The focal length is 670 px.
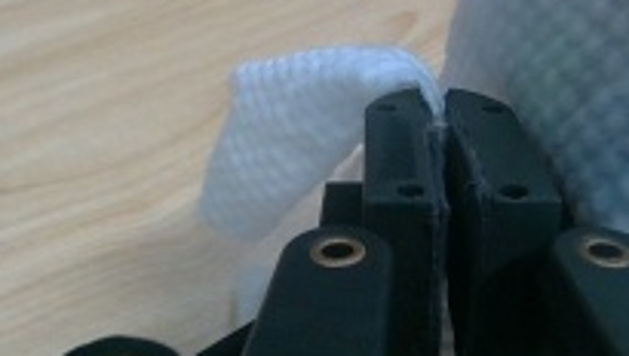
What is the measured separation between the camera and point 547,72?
98mm

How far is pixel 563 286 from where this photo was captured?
2.66 inches

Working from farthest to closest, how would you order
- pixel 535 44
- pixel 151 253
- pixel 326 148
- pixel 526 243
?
pixel 151 253
pixel 326 148
pixel 535 44
pixel 526 243

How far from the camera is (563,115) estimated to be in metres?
0.095

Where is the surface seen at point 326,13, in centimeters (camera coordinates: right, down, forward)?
(0.6, -6.9, 27.6)

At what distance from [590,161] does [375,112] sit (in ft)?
0.108

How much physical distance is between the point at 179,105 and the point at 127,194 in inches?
1.61

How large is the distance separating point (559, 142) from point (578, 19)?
0.060 feet

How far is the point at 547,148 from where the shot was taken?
0.317 ft

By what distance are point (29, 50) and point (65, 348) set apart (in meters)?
0.115

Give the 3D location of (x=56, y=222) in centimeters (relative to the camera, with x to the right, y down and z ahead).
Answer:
(-7.2, 1.2, 19.5)

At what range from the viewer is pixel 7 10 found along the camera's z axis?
25.1cm

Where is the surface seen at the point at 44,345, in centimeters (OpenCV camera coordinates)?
(-6.5, 4.0, 17.2)

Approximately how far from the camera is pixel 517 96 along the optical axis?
107 millimetres

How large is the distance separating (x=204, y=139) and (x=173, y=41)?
2.03 inches

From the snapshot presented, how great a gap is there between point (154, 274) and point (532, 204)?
0.439 feet

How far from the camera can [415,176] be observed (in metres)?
0.084

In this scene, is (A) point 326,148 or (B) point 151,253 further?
(B) point 151,253

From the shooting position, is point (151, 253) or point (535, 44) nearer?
point (535, 44)

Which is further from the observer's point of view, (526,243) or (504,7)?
(504,7)

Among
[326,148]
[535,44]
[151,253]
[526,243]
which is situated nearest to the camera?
[526,243]

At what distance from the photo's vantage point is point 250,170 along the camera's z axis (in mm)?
150

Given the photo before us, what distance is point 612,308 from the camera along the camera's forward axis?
6.2cm
